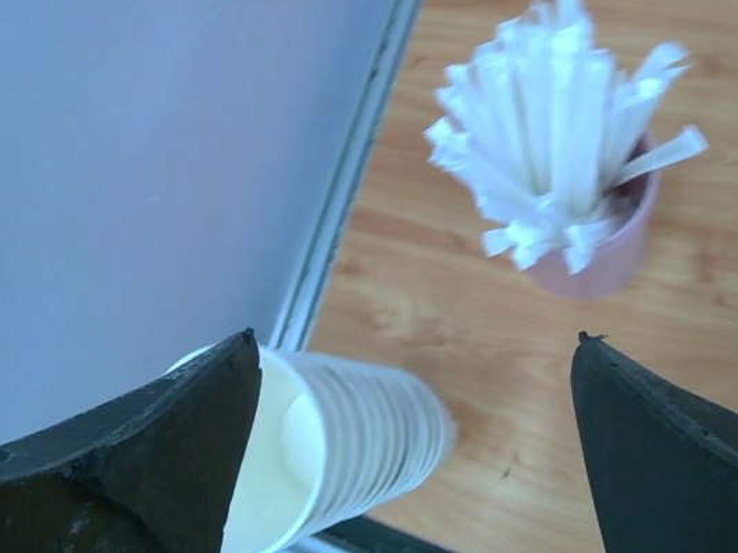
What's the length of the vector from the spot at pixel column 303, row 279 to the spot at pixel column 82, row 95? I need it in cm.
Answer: 27.3 cm
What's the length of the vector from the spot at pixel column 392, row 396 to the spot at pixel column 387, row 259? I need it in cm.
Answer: 25.2 cm
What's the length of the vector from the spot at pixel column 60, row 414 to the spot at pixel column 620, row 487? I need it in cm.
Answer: 42.5 cm
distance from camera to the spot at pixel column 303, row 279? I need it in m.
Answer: 0.610 m
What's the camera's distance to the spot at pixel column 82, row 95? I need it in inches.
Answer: 15.5 in
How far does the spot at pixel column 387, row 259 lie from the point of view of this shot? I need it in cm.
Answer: 57.1 cm
